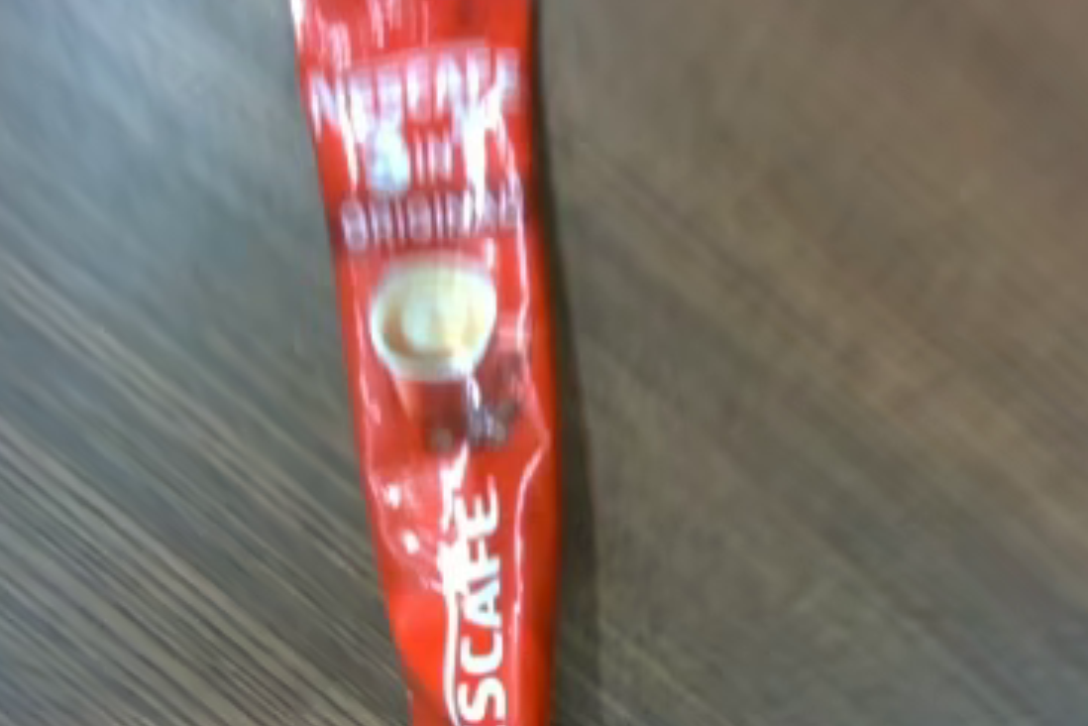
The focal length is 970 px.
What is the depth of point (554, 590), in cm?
14.0
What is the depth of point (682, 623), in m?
0.147
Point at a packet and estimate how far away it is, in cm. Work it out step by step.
Location: (411, 22)
Edge pixels: (370, 502), (556, 482)
Apparent size = √((556 − 370)² + (502 − 482)²) = 187 px
Physical size ≈ 2.6 cm
Depth = focal length × physical size / apparent size = 970 × 2.6 / 187 = 13.5 cm
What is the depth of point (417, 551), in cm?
13.4
